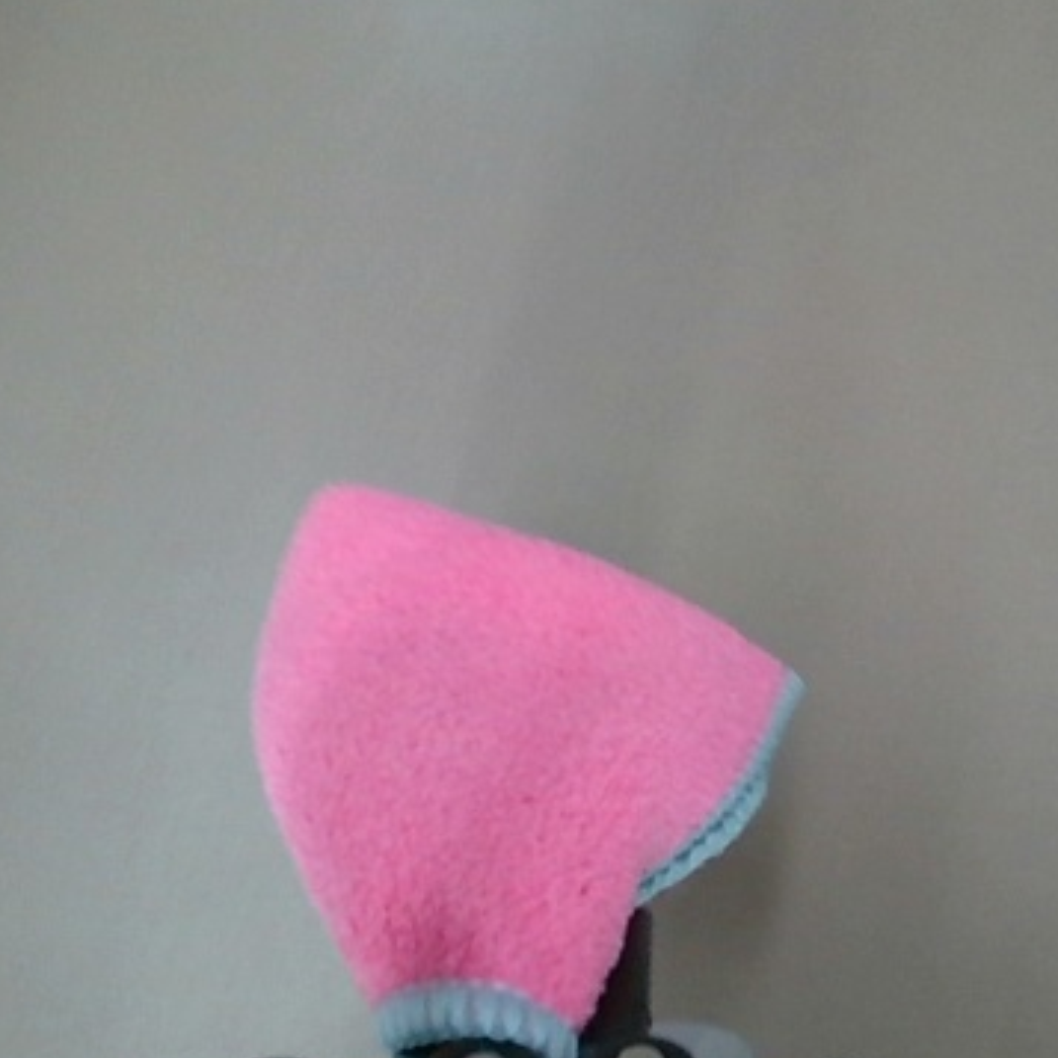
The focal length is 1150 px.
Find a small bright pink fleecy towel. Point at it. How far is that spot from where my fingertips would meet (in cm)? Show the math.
Where the fingertips would meet: at (589, 974), depth ≈ 16.4 cm
Small bright pink fleecy towel: at (511, 736), depth ≈ 16.1 cm
Ahead = object depth - fingertip depth = 16.1 - 16.4 = -0.3 cm
Right of the fingertips ≈ -1.1 cm
Down from the fingertips ≈ -3.5 cm
Straight-line distance = √(ahead² + right² + down²) = √((-0.3)² + (-1.1)² + (-3.5)²) = 3.7 cm
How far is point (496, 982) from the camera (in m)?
0.139
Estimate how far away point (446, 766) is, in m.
0.159
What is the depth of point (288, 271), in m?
0.454
